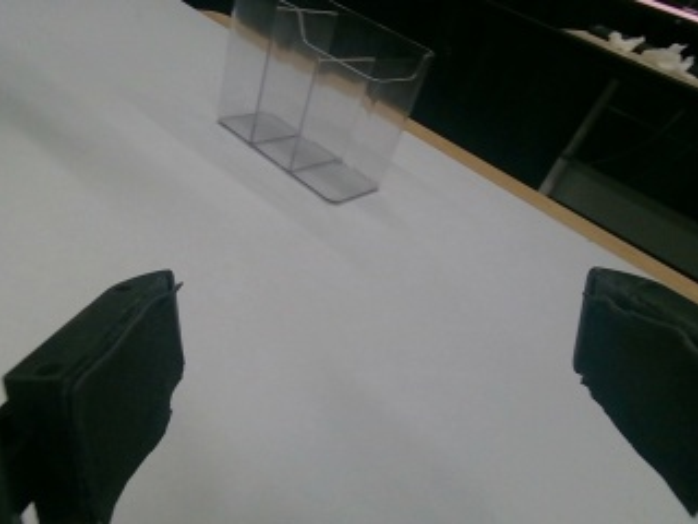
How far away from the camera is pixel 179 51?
1.485ft

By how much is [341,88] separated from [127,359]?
24.5 centimetres

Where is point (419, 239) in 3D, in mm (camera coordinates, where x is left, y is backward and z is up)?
(-48, -323, 15)

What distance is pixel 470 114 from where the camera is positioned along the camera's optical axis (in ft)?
5.682

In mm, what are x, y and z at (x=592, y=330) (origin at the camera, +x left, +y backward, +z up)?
(-45, -89, -13)

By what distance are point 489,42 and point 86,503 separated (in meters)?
1.770

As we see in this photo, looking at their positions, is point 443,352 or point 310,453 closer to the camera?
point 310,453

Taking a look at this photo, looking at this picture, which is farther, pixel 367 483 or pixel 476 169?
pixel 476 169

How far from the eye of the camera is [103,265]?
0.212 metres

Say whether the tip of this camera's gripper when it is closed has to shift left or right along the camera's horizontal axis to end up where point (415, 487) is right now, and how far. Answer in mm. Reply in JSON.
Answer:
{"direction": "right", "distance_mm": 19}

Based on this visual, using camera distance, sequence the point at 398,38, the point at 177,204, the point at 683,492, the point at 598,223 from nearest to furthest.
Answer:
the point at 683,492 < the point at 177,204 < the point at 398,38 < the point at 598,223

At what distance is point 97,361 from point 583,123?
172.3 centimetres

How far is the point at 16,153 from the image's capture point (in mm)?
254

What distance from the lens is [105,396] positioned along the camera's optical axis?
6.4 centimetres

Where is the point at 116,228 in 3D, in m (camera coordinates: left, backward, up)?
(0.117, -0.234, 0.017)

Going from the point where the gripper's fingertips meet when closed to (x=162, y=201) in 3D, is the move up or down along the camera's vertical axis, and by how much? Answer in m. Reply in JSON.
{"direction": "up", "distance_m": 0.040}

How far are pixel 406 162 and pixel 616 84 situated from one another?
4.461ft

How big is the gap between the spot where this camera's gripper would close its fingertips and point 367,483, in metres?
0.097

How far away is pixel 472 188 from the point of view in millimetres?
419

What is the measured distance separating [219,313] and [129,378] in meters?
0.146

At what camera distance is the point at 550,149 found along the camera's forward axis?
5.331 feet

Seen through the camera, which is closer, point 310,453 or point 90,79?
point 310,453

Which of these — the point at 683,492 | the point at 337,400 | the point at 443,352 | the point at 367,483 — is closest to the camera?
the point at 683,492

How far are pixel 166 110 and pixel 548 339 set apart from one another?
307 mm

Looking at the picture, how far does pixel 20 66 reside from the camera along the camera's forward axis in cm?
32.9

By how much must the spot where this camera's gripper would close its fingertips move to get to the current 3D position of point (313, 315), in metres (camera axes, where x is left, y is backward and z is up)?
(0.024, -0.120, -0.020)

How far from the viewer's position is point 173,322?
0.086m
